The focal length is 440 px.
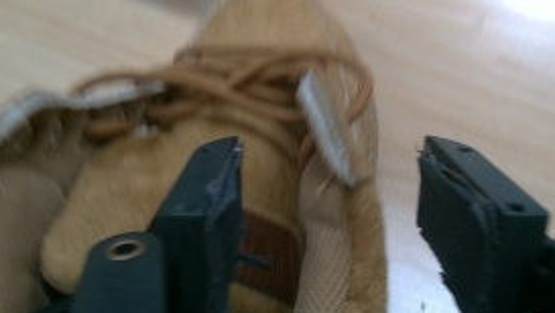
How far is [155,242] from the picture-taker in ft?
0.226

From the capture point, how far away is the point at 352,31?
0.304m

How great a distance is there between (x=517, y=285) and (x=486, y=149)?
19.2cm

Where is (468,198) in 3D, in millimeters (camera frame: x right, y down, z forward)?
(34, 7, 78)

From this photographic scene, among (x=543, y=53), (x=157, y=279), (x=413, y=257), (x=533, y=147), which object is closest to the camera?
(x=157, y=279)

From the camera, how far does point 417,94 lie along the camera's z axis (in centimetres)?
27.1

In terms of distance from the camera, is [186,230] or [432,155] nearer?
[186,230]

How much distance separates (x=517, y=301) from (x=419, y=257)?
0.500 ft

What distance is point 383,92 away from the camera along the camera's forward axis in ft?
0.903

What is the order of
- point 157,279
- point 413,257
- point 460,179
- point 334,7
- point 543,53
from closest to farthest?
1. point 157,279
2. point 460,179
3. point 413,257
4. point 543,53
5. point 334,7

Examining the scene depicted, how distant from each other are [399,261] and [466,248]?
149mm

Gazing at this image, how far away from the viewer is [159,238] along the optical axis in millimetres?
71

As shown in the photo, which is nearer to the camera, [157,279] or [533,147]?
[157,279]

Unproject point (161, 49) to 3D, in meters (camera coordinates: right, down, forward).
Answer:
(-0.082, -0.076, 0.317)

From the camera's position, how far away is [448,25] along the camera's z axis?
0.296 metres

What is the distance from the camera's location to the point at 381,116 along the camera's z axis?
10.48 inches

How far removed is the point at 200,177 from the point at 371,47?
237mm

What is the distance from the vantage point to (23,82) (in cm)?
31.8

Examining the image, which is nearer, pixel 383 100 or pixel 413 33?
pixel 383 100

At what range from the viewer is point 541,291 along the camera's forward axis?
0.070m

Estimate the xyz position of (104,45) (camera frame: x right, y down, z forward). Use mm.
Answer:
(-126, -81, 326)

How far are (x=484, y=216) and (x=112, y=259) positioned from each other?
0.060 m

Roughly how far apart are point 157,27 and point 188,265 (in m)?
0.290
